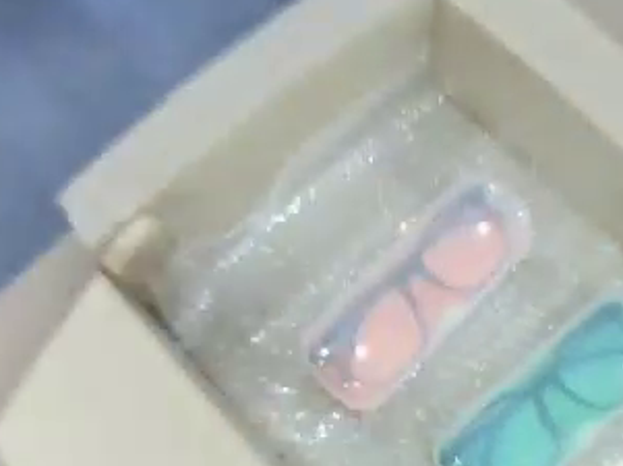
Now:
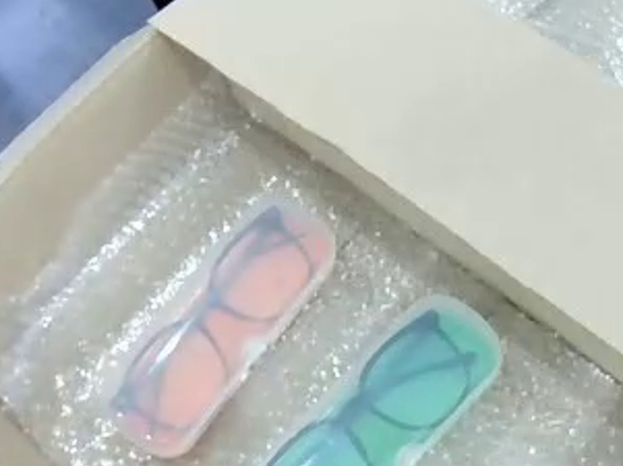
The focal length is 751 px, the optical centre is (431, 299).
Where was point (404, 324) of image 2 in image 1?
[591, 310]
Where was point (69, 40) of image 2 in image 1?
out of view
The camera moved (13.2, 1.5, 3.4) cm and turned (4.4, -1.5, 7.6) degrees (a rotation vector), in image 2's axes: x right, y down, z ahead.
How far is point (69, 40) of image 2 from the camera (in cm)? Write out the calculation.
Same point in image 1: out of view, so can't triangulate
Depth ~ 161.8 cm
